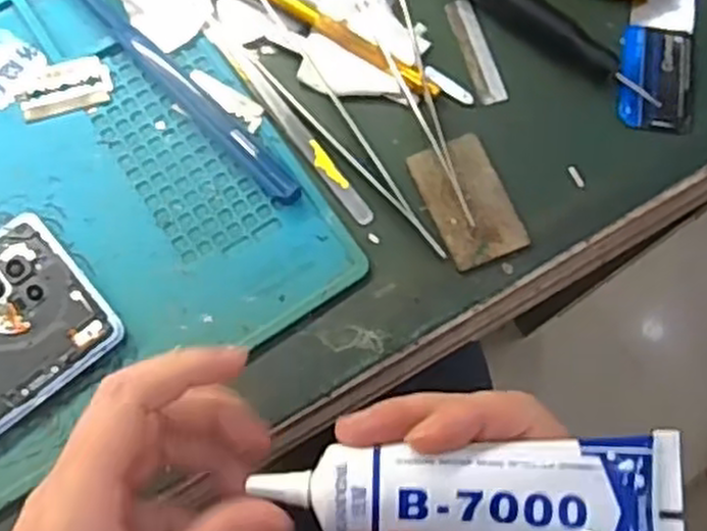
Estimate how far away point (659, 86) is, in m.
0.379
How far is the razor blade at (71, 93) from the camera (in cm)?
36.9
